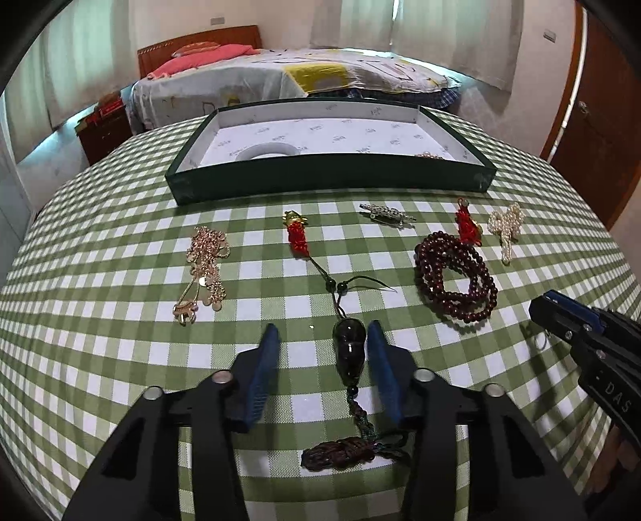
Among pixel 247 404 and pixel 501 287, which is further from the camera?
pixel 501 287

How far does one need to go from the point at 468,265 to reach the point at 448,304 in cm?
4.5

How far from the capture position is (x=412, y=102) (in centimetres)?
88.8

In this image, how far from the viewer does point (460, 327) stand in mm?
133

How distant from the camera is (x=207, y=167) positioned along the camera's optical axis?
0.553 feet

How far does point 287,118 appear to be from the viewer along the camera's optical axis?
12.69 inches

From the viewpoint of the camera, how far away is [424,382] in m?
0.072

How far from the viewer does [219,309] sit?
0.441 feet

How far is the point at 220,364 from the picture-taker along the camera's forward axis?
0.115m

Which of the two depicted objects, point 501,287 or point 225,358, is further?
point 501,287

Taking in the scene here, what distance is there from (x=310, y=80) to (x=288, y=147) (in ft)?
1.361

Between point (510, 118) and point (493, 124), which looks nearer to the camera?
point (510, 118)

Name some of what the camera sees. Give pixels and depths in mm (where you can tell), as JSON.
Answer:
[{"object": "silver brooch", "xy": [387, 213], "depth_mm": 182}, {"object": "red knot charm", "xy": [297, 233], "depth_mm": 159}, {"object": "green tray", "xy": [333, 176], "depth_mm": 199}, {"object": "gold chain", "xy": [204, 269]}, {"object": "dark gourd pendant", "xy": [349, 348], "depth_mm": 113}, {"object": "white bangle", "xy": [269, 151]}]

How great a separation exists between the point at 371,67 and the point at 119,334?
3.441ft

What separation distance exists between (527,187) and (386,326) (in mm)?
343

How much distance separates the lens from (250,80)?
0.493m

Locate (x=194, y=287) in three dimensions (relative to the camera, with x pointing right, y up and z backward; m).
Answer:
(-0.085, -0.012, -0.144)

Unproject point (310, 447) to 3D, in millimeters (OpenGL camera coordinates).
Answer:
(-6, -83, -93)
